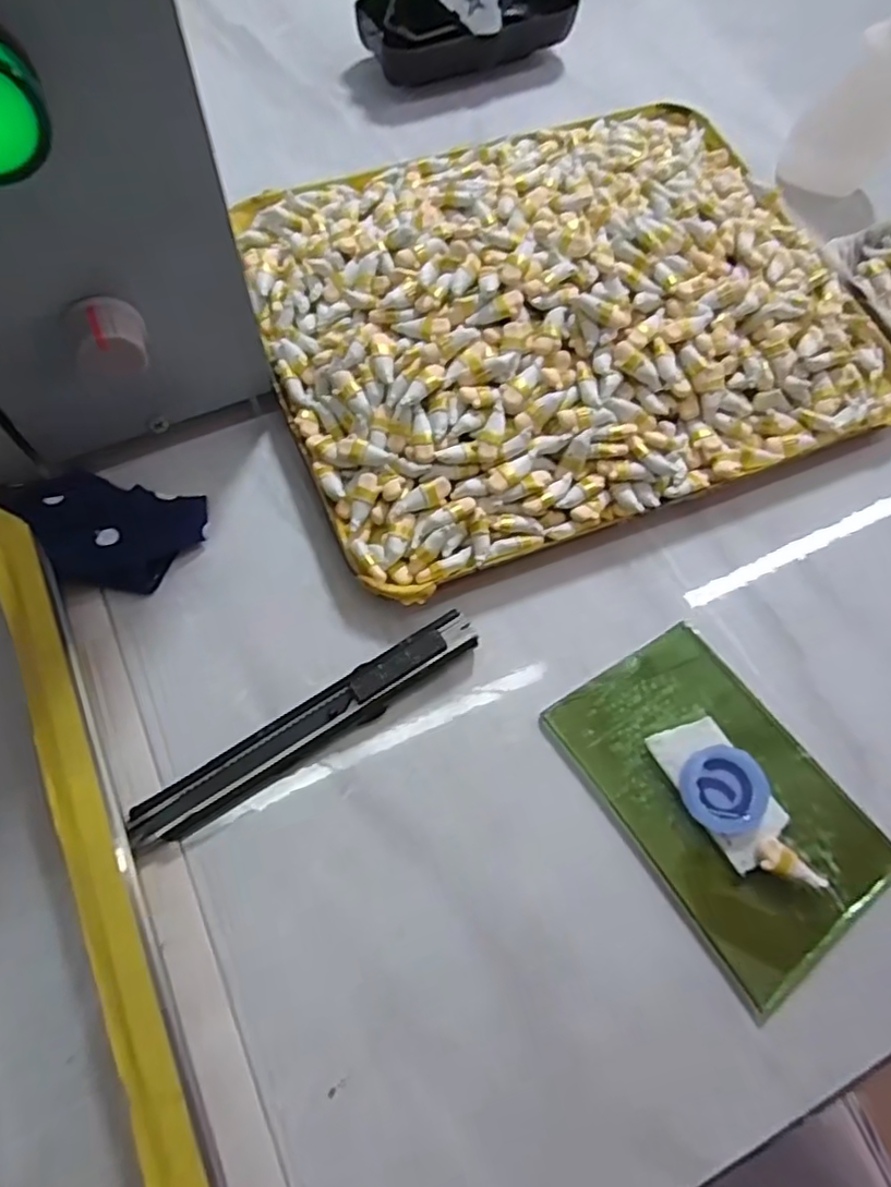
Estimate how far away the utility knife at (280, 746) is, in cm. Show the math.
Edge pixels: (128, 842), (473, 627)
True size parallel to the image plane ≈ 13.4 cm
Apparent size = √((473 − 128)² + (842 − 627)²) = 407 px
Focal length ≈ 680 px
Distance from the camera = focal length × true size ÷ apparent size = 680 × 13.4 ÷ 407 = 22.4 cm
